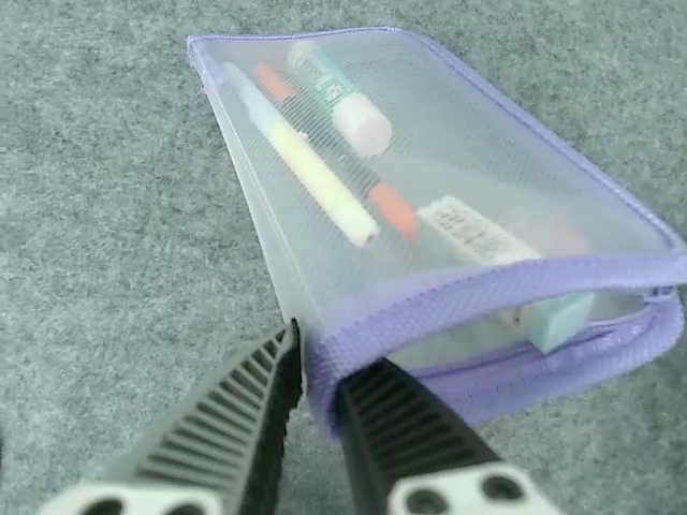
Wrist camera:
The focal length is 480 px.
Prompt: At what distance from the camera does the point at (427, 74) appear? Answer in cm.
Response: 23.7

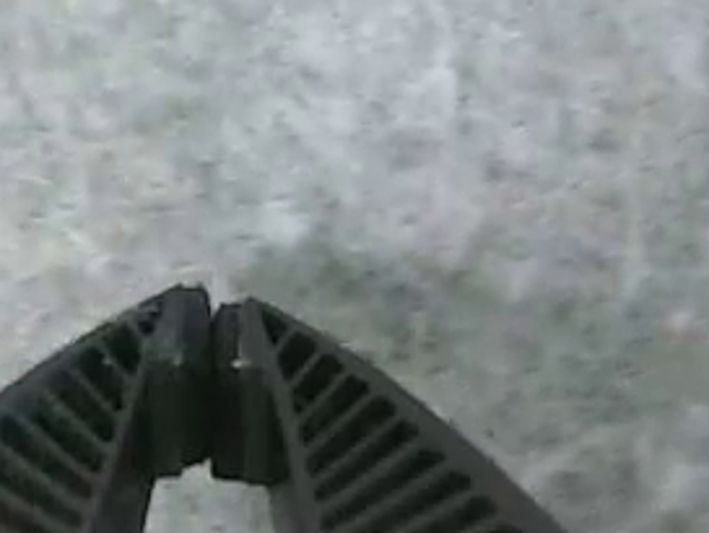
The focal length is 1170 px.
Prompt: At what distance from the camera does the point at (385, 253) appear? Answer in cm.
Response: 13.6

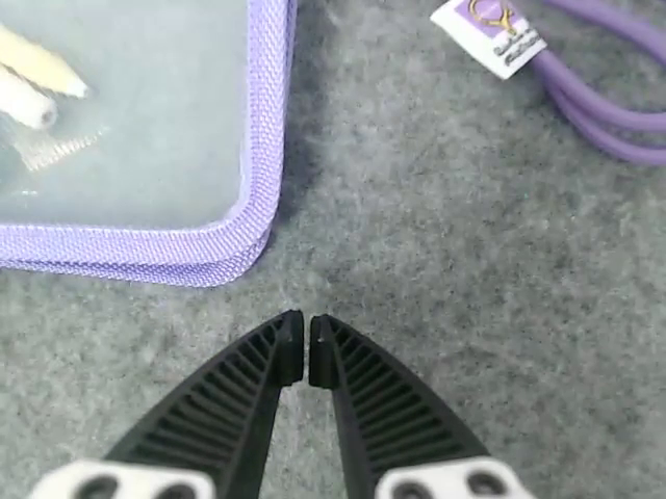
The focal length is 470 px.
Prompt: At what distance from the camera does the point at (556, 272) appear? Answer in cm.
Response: 13.5

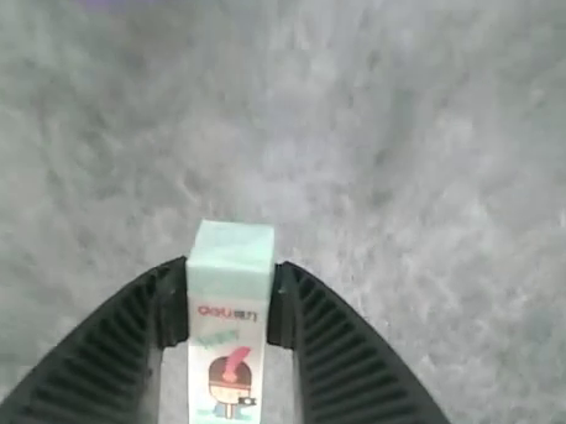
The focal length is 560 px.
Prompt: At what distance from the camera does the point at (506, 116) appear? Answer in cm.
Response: 21.8

